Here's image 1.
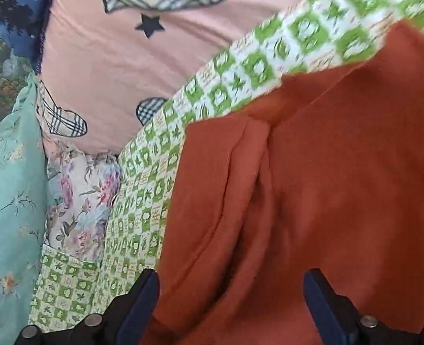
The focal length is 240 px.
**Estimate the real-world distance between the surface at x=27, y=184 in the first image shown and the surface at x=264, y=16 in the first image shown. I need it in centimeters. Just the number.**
72.8

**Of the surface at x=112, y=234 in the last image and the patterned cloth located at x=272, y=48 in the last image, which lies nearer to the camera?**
patterned cloth located at x=272, y=48 in the last image

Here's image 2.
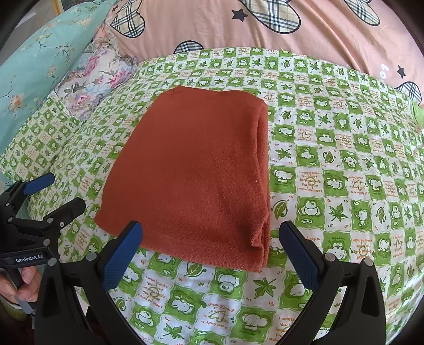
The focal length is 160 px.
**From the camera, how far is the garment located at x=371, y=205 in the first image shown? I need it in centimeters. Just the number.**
12.9

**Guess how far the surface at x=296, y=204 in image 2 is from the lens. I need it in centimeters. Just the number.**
18.3

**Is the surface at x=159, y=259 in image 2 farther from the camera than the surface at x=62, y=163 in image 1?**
nope

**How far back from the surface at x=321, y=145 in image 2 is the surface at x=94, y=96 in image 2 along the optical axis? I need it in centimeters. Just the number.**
23.7

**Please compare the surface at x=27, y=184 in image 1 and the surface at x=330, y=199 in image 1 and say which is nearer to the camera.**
surface at x=330, y=199 in image 1

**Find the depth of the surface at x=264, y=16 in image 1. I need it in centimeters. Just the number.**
25.9

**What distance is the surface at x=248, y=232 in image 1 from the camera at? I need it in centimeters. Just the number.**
19.6

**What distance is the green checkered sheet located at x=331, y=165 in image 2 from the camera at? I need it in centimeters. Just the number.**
19.6

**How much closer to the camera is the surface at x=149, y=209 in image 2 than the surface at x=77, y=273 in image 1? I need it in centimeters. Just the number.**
41.8

